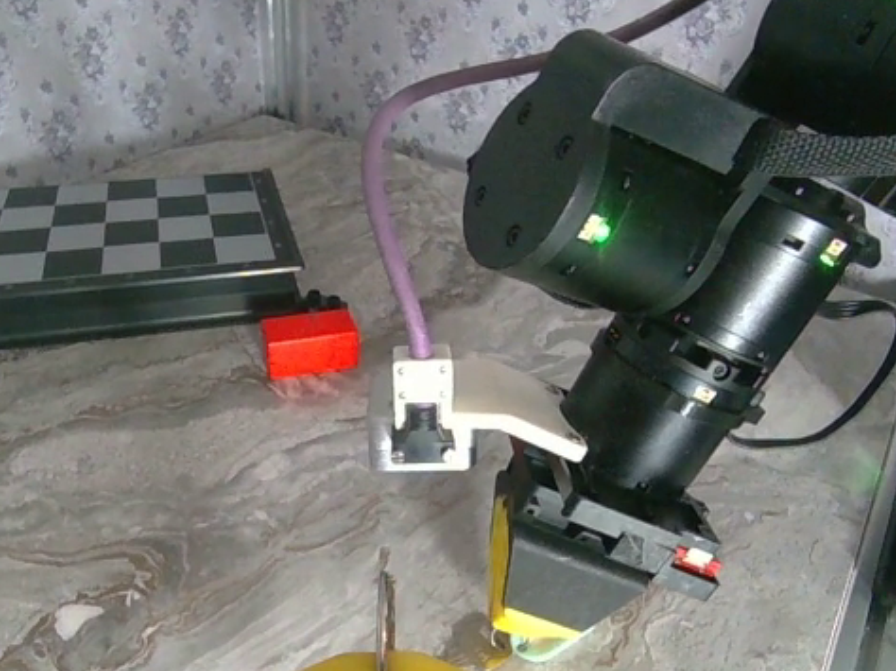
Q1. Measure the small red block @ x=322, y=341 for me, longest side. (Unit: centimeters) Roughly is fine.
A1. ~6 centimetres

Q2. Between the marble @ x=19, y=549 and the small red block @ x=322, y=341, what's the distance in centimeters? Roughly is fine.
A2. ~21 centimetres

Q3. Would the small red block @ x=322, y=341 go between two walls 6 centimetres apart? Answer yes or no.
A3. yes

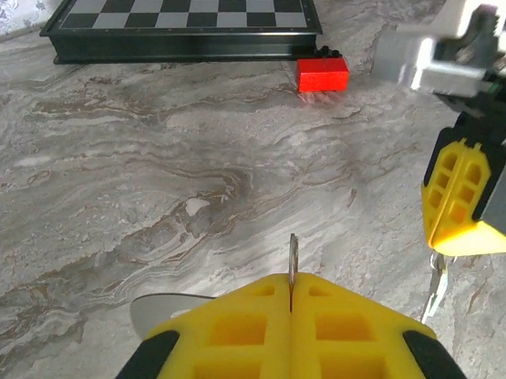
Q4. Between the marble @ x=143, y=179 and the black-and-white chessboard @ x=112, y=18, what's the distance in centimeters? Roughly is fine.
A4. ~26 centimetres

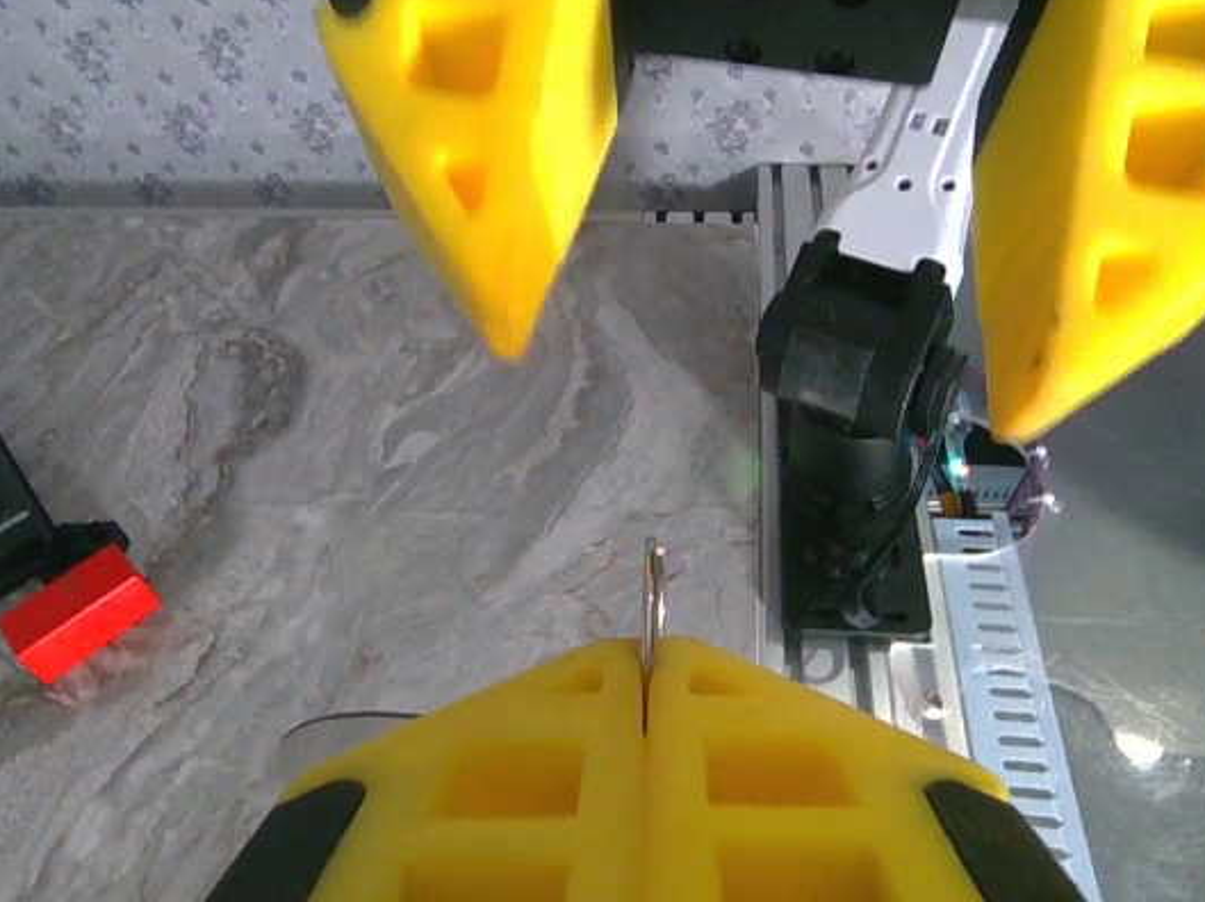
Q5. Between the small red block @ x=103, y=595 and the marble @ x=376, y=515, what's the distance in centimeters? Roughly is fine.
A5. ~13 centimetres

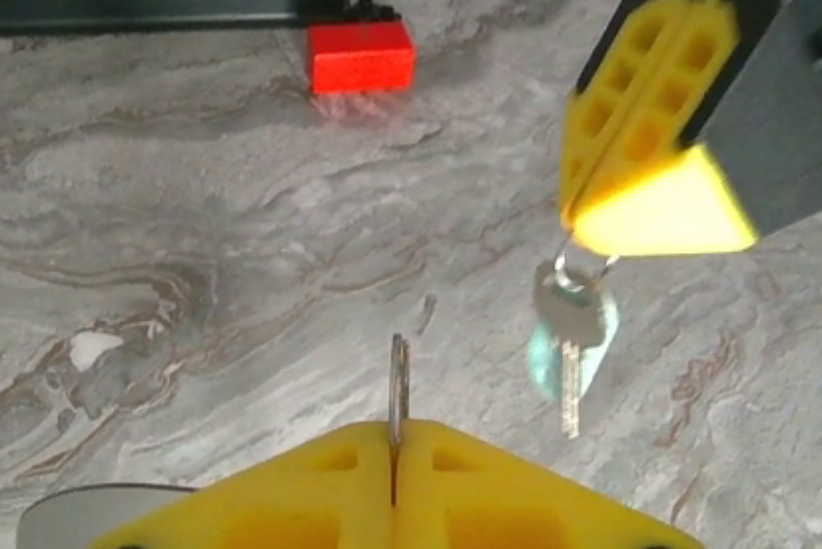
Q6. Between the marble @ x=42, y=264 and the small red block @ x=354, y=58, what's the distance in centimeters? Roughly is fine.
A6. ~20 centimetres

